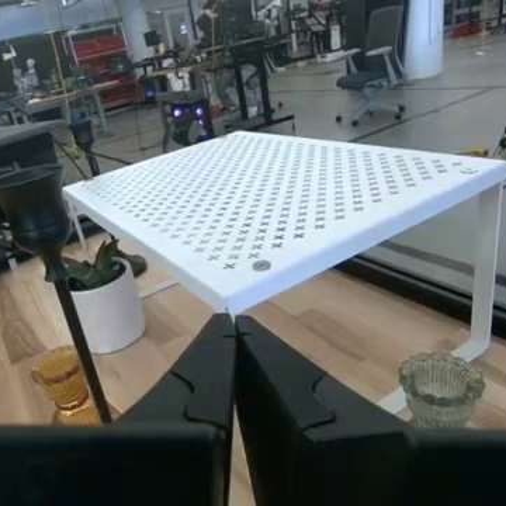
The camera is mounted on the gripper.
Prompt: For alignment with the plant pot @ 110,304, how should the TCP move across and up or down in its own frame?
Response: 8.8 cm left, then 14.4 cm down

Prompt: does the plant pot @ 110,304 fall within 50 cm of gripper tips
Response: yes

